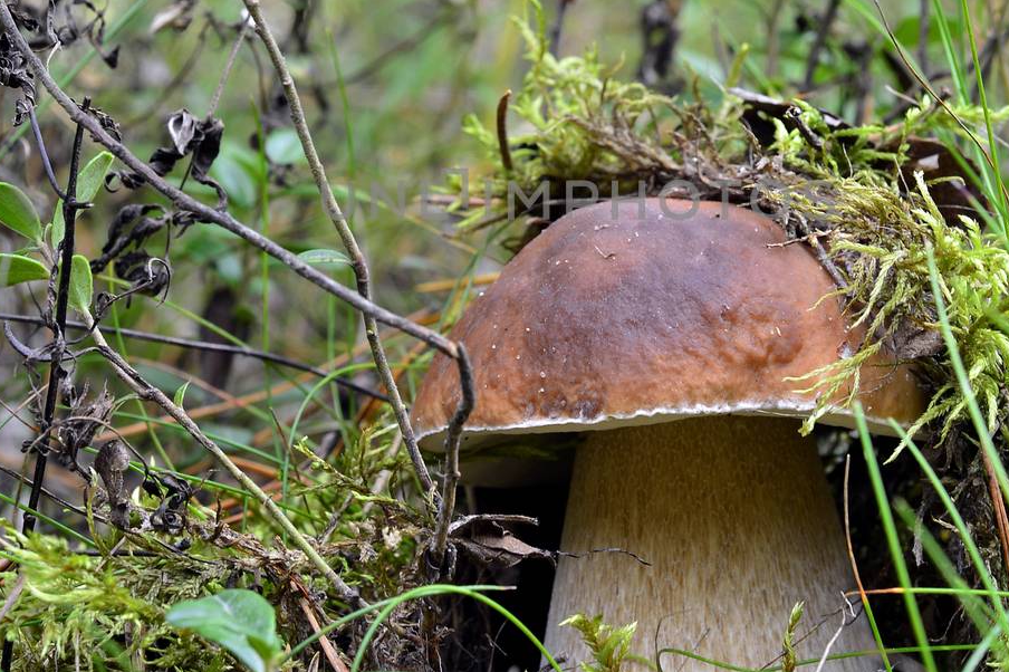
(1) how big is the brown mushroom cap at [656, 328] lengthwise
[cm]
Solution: 6.7 cm
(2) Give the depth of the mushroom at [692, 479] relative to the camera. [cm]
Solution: 23.8 cm
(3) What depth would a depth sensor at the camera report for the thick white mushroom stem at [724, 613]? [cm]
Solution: 23.2 cm
